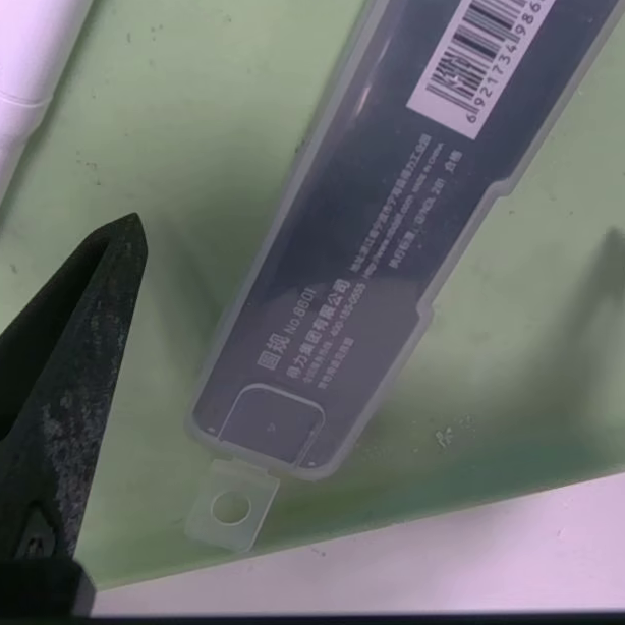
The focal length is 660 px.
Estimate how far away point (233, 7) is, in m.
0.115
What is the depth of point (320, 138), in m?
0.114
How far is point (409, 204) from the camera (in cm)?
11.5
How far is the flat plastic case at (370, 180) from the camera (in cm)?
11.8
